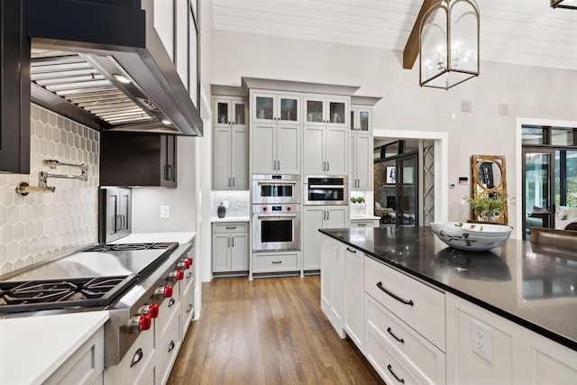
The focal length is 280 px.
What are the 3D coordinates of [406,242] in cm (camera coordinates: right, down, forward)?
(89, 38, 210)

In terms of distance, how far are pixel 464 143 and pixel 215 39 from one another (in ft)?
16.5

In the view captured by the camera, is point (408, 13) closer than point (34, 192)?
No

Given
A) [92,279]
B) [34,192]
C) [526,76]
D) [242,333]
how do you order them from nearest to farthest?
1. [92,279]
2. [34,192]
3. [242,333]
4. [526,76]

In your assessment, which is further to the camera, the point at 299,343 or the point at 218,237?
the point at 218,237

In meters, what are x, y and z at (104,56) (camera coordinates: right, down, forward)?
(-0.60, -0.44, 0.91)

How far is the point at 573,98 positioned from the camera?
6.02 m

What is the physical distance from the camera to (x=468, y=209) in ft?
17.9

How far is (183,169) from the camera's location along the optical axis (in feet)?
8.83

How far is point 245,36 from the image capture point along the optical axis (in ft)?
15.4

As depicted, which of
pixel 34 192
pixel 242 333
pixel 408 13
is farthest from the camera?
pixel 408 13

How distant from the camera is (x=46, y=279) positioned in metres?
1.20

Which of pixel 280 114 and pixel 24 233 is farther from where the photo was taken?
pixel 280 114

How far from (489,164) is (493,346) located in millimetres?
5773

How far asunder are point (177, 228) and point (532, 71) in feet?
24.7

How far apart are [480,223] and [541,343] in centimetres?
190

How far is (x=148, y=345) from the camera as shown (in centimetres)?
136

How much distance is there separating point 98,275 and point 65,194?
0.73m

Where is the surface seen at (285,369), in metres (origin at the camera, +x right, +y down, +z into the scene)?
(-0.02, 1.27, 2.01)

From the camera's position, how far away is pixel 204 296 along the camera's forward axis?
3.42m

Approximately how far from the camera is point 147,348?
1345mm

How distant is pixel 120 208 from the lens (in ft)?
7.80

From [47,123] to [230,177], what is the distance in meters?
2.84
